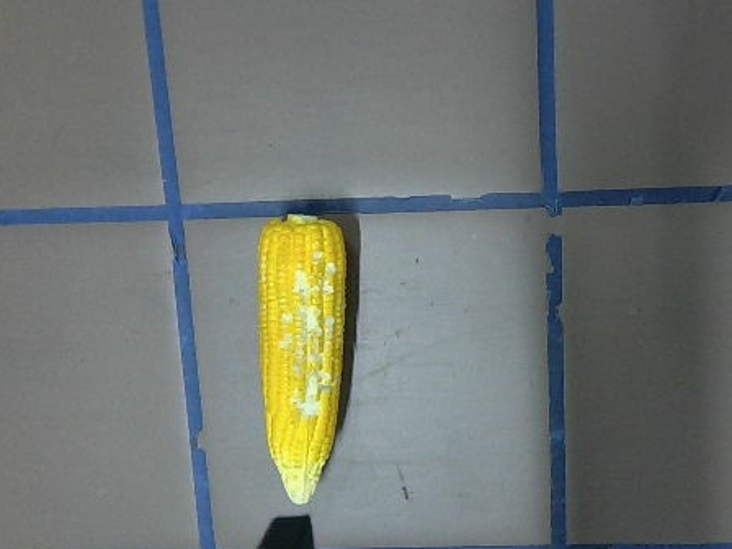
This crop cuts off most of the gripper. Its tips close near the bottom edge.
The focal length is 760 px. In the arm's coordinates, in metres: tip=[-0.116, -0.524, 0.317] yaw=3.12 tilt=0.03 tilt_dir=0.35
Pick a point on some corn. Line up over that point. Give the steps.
Corn: at (303, 247)
Going straight down, the gripper lands at: (516, 286)
Error right in the image ≈ -0.125 m
Error up in the image ≈ 0.031 m
Image right, in the arm's axes = (cos(yaw), sin(yaw)) = (cos(3.12), sin(3.12)) = (-1.000, 0.022)
Image up, in the arm's axes = (-sin(yaw), cos(yaw)) = (-0.022, -1.000)
Move = error right × image right + error up × image up = -0.125 × (-1.000, 0.022) + 0.031 × (-0.022, -1.000) = (0.124, -0.034) m
Target = tip + move = (-0.116, -0.524) + (0.124, -0.034) = (0.008, -0.558) m
Length of the move = √(0.124² + (-0.034)²) = 0.129 m
Lined up before moving (within 0.02 m)? 0.129 ≥ 0.02, so no
